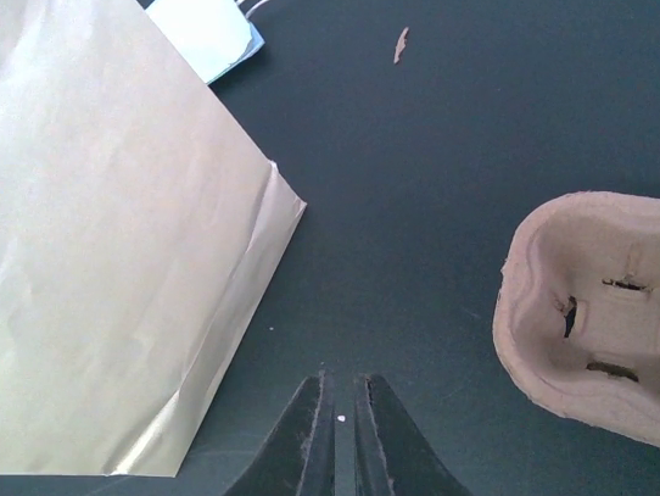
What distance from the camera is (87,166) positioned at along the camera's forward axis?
19.5 centimetres

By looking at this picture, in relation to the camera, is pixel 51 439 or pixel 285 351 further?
pixel 285 351

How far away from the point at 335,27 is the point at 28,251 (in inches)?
14.06

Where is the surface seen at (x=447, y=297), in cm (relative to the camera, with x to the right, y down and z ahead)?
(7.3, 3.1, 29.6)

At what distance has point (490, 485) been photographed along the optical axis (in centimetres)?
24.7

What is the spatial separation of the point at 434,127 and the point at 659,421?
23.6cm

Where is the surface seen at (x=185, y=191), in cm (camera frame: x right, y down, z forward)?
(-7.5, -2.9, 24.7)

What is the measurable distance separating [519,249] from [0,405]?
0.239 meters

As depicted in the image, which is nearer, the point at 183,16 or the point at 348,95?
the point at 348,95

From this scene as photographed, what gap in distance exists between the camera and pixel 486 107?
1.124 ft

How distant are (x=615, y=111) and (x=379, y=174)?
0.527 feet

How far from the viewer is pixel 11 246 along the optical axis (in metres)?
0.177

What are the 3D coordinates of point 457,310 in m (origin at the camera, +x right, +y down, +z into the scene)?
(0.077, 0.038, 0.291)

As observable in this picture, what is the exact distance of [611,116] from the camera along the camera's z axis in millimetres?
304

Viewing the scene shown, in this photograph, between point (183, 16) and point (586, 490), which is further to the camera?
point (183, 16)

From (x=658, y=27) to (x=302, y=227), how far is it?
283 mm

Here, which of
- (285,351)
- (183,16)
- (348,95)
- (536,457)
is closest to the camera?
(536,457)

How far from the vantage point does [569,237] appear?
0.237 meters

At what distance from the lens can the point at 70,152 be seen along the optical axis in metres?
0.188

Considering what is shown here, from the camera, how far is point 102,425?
24.3 centimetres

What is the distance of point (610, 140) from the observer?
29.8cm

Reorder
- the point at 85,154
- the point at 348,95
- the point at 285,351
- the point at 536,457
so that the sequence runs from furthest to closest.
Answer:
the point at 348,95
the point at 285,351
the point at 536,457
the point at 85,154

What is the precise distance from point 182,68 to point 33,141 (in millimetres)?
83
